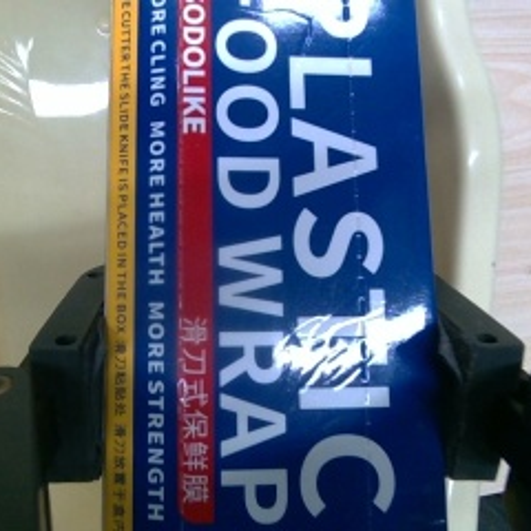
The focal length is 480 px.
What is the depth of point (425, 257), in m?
0.081
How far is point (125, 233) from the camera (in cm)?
8.0
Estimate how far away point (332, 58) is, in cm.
8.3
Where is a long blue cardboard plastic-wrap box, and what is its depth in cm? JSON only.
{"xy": [271, 430], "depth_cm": 7.8}
